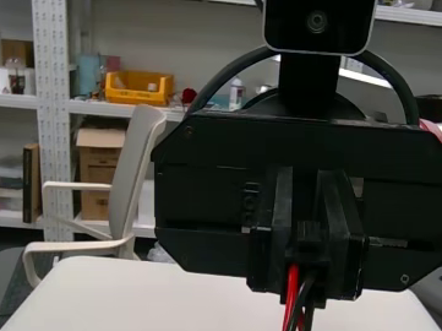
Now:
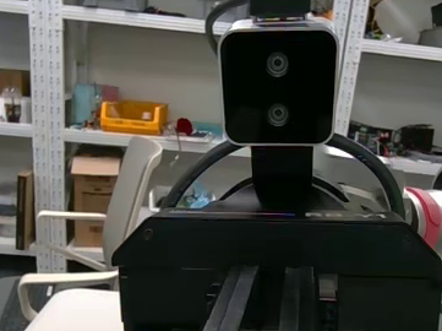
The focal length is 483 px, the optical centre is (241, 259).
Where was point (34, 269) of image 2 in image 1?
[42, 242]
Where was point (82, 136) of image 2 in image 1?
[87, 108]
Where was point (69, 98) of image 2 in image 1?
[73, 69]
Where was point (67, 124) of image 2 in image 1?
[72, 95]
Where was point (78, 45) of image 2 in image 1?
[82, 14]
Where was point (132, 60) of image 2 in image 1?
[137, 30]
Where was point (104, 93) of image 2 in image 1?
[109, 64]
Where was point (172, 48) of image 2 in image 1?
[177, 16]
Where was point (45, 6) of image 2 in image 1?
out of view
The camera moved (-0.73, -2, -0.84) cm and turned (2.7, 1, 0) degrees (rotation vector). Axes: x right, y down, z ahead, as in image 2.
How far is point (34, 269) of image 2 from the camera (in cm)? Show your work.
Match in image 1: (42, 242)
Lens distortion: small
Without the rotation = (42, 242) rotated by (-2.7, -1, 0) degrees = (32, 265)
Parallax in y = 265 - 269 = -4 px, too small to triangulate
Depth ≈ 268.2 cm
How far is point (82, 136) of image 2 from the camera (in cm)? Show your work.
Match in image 1: (87, 108)
Lens distortion: small
Without the rotation = (87, 108) rotated by (-2.7, -1, 0) degrees = (80, 132)
Parallax in y = 132 - 136 = -4 px, too small to triangulate
Depth ≈ 240.3 cm
